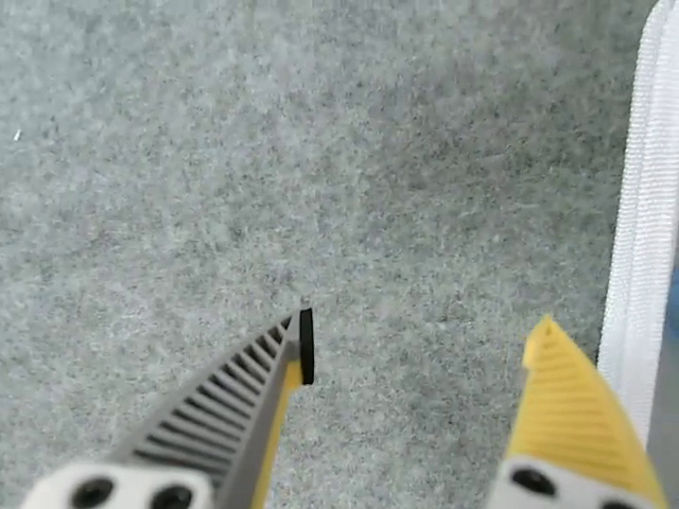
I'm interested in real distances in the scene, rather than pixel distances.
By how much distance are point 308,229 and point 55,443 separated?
0.14 m

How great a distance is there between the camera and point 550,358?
4.34 inches

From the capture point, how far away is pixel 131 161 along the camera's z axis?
0.602 feet

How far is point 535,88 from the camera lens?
0.17 m

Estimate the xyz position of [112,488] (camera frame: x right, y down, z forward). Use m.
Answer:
(-0.031, 0.035, 0.071)

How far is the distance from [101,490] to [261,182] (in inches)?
4.87

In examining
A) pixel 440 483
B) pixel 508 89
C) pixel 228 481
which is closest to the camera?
pixel 228 481

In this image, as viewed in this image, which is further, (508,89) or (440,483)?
(440,483)

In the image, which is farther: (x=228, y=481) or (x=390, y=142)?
(x=390, y=142)

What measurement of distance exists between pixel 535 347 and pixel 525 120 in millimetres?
86

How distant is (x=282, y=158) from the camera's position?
0.581ft

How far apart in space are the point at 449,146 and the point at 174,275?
11.4 cm

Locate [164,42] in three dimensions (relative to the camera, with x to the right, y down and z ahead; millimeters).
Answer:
(-59, -75, 177)

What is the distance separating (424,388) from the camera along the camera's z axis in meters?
0.18

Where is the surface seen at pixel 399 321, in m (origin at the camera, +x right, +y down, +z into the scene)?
(0.027, 0.027, 0.180)

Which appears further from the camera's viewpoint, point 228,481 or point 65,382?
point 65,382

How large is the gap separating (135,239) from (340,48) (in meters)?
0.10

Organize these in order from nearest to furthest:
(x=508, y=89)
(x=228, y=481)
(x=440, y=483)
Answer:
(x=228, y=481), (x=508, y=89), (x=440, y=483)

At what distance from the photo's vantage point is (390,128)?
172mm

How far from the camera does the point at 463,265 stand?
0.17 meters

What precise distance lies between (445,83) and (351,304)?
86 millimetres

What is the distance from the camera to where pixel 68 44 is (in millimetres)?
180

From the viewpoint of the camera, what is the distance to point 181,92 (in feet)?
0.58
